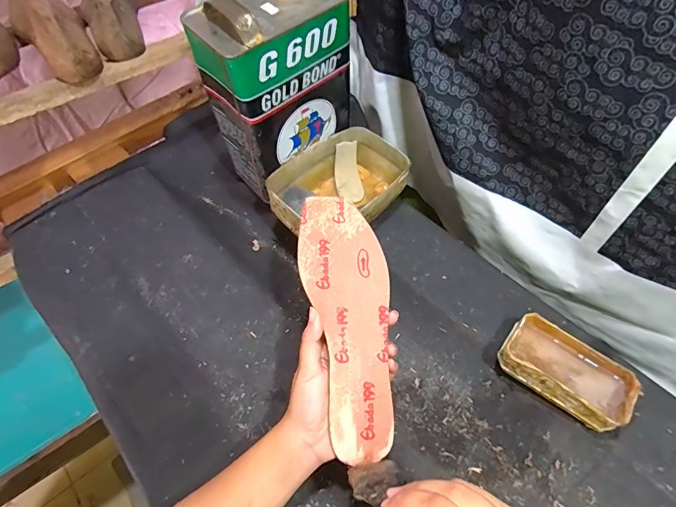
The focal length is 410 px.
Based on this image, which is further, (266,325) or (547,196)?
(547,196)

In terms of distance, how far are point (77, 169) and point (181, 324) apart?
33.9 cm

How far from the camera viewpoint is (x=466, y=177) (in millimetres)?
672

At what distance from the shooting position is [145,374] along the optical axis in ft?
1.516

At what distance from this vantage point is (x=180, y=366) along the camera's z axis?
1.529ft

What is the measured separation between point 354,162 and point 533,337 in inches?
13.20

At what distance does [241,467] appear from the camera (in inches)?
13.79

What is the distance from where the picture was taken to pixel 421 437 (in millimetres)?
433

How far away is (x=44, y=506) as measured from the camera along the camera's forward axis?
1.098 m

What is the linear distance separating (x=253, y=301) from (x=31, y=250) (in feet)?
1.078

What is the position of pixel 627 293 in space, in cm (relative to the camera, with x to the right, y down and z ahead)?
(43.9, 6.0, 61.7)

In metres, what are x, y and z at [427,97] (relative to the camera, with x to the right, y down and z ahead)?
(0.141, -0.247, 0.645)

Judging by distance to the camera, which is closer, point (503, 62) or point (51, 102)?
point (51, 102)

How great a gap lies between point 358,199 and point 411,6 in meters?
0.283

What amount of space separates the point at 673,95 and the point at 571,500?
432 millimetres

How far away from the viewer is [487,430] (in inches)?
17.78

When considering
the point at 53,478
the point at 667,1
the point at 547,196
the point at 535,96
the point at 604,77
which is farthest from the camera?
the point at 53,478

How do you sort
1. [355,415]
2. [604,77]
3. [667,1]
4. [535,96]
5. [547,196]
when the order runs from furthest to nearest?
1. [547,196]
2. [535,96]
3. [604,77]
4. [667,1]
5. [355,415]

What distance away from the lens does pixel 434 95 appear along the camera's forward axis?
2.106 feet

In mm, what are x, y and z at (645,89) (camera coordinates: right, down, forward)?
(332, -177, 440)

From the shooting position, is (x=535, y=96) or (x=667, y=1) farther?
(x=535, y=96)

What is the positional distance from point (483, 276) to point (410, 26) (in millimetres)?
379

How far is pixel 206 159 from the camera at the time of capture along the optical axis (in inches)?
25.93
